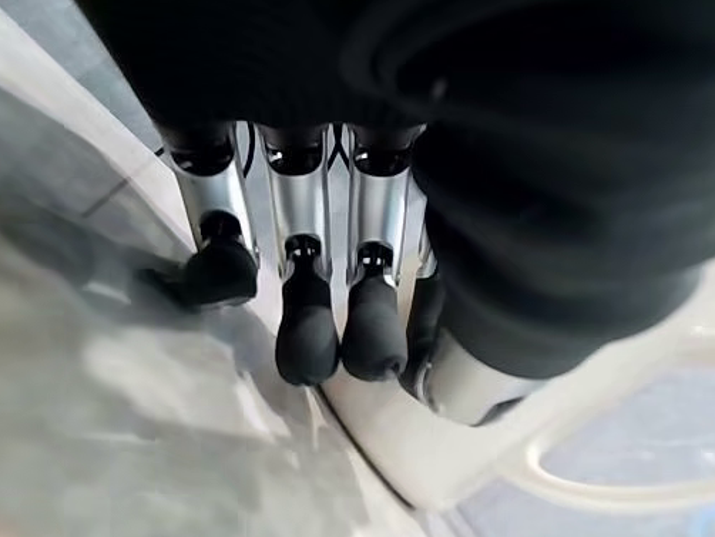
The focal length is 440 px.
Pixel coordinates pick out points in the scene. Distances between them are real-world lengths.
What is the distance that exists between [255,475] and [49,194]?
0.092 metres

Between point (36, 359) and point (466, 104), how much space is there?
7.7 centimetres

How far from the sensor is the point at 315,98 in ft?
0.255

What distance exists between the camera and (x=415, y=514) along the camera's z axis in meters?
0.204

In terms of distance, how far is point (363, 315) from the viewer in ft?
0.412

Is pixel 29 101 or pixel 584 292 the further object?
pixel 29 101

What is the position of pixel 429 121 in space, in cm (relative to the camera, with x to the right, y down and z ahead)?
(1.1, -2.1, 7.0)

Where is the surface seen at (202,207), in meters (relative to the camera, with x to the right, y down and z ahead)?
(-0.043, -0.017, 0.127)

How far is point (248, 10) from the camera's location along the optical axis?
0.065m

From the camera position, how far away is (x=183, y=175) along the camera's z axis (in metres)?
0.122

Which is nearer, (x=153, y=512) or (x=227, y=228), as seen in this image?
(x=153, y=512)

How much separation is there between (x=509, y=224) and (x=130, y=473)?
0.237ft

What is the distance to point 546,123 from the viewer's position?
0.174ft

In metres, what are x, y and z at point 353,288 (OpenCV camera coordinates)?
(-0.001, 0.007, 0.140)

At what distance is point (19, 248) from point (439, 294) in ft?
0.326

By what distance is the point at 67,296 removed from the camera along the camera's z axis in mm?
93

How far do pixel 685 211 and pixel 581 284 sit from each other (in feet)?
0.052

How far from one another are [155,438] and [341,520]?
0.244 feet

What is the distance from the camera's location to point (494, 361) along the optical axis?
9.1 cm

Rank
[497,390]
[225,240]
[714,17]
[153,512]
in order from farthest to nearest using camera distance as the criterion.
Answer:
[225,240] > [497,390] > [153,512] > [714,17]

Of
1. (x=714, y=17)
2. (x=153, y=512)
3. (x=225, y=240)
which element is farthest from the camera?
(x=225, y=240)

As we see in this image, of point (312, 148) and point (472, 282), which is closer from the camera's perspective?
point (472, 282)

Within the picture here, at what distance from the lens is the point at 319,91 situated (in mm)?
76
